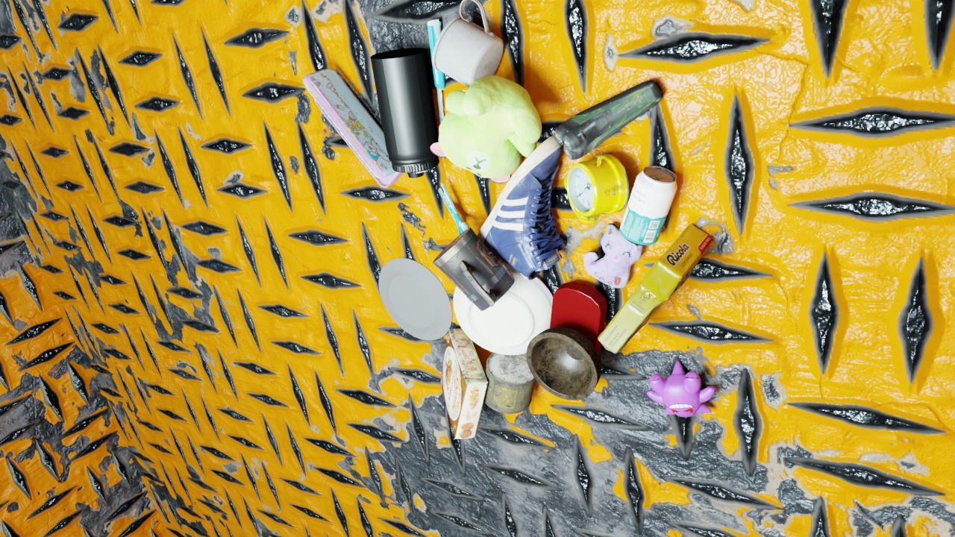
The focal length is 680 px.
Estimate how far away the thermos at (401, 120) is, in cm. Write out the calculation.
Edge pixels: (398, 50), (416, 176)
True size across the line of sight ≈ 20.1 cm
Size in pixels = √((416 − 398)² + (176 − 50)²) = 127 px
Distance from the camera = focal length × true size ÷ size in pixels = 680 × 20.1 ÷ 127 = 107.6 cm
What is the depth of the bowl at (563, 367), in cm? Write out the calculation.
Edge pixels: (527, 363), (600, 363)
True size across the line of sight ≈ 11.3 cm
Size in pixels = 600 − 527 = 73 px
Distance from the camera = focal length × true size ÷ size in pixels = 680 × 11.3 ÷ 73 = 105.3 cm
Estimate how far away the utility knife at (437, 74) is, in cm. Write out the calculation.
Edge pixels: (434, 19), (440, 120)
True size across the line of sight ≈ 15.6 cm
Size in pixels = √((440 − 434)² + (120 − 19)²) = 101 px
Distance from the camera = focal length × true size ÷ size in pixels = 680 × 15.6 ÷ 101 = 105.0 cm
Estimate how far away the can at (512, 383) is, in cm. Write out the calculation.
Edge pixels: (508, 355), (508, 413)
True size across the line of sight ≈ 10.3 cm
Size in pixels = 413 − 355 = 58 px
Distance from the camera = focal length × true size ÷ size in pixels = 680 × 10.3 ÷ 58 = 120.8 cm
